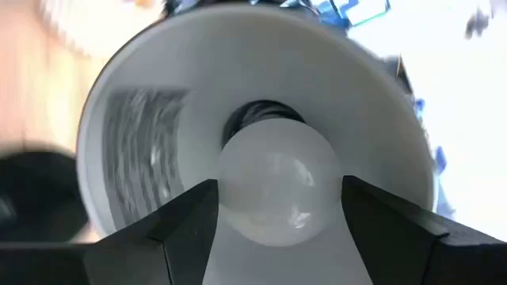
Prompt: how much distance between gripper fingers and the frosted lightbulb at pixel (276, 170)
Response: Measured at the fingertips, my distance to the frosted lightbulb at pixel (276, 170) is 1.1 centimetres.

